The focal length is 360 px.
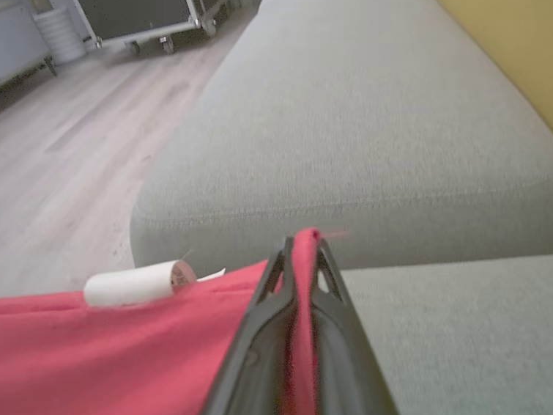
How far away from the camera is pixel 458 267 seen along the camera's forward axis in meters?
0.28

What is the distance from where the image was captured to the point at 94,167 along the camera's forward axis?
4.500 feet

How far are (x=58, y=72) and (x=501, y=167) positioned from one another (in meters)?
3.18

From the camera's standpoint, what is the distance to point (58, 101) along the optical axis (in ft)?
7.07

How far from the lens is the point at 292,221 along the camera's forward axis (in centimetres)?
40.3

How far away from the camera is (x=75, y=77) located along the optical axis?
2510mm

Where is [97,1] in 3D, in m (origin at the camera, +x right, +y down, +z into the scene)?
(-1.070, -1.233, 2.227)

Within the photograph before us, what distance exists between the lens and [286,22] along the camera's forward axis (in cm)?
91.7

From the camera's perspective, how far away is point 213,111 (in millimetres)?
595

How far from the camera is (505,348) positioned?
20.0cm

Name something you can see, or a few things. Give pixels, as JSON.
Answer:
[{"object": "small white roll", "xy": [136, 283]}]

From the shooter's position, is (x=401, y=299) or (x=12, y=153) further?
(x=12, y=153)

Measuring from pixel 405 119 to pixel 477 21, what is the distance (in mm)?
462

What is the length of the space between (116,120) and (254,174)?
58.70 inches

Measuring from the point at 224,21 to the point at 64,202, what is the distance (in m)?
2.17

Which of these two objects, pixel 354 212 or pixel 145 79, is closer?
pixel 354 212

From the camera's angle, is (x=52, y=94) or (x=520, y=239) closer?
(x=520, y=239)

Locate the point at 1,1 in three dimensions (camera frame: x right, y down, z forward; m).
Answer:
(-1.944, -1.453, 2.611)
